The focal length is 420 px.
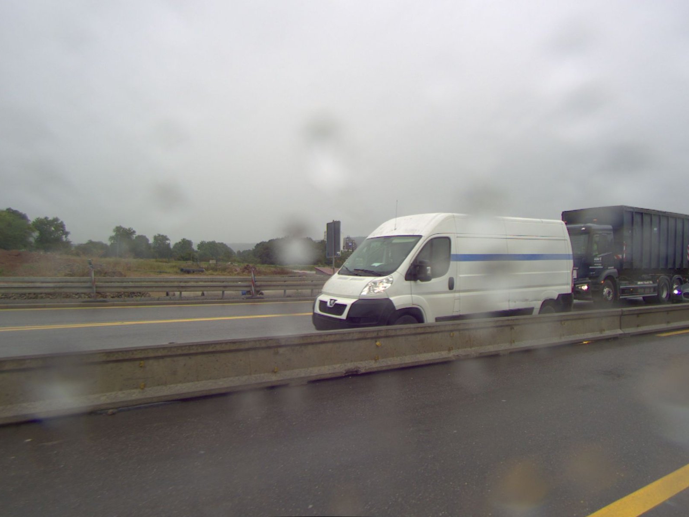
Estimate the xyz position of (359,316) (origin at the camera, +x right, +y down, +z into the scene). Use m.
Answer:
(0.26, 1.01, 7.73)

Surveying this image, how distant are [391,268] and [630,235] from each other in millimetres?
14307

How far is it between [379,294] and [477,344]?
1.79 m

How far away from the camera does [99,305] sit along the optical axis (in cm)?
1410

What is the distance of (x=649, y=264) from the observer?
18.9 m

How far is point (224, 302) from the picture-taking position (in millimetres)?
15564

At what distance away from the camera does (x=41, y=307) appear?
1245 centimetres

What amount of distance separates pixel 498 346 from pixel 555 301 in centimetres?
247

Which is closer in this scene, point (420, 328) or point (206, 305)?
point (420, 328)

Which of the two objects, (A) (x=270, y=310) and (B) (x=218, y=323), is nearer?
(B) (x=218, y=323)

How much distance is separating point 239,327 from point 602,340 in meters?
7.53

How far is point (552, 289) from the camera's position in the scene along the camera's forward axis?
9492 millimetres

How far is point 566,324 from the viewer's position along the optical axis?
8.53 m

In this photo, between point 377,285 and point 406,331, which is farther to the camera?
point 377,285

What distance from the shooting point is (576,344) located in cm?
842

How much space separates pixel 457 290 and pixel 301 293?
11459 mm

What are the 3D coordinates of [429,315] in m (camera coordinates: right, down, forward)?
(1.47, 0.95, 7.41)

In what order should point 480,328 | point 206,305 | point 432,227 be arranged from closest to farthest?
point 480,328 → point 432,227 → point 206,305

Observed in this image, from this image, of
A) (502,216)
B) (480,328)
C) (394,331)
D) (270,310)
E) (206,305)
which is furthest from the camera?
(206,305)

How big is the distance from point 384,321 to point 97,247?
18436mm

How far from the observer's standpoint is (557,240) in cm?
972

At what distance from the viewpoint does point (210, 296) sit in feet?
53.6

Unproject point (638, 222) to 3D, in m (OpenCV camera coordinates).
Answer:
(11.78, -1.37, 17.61)
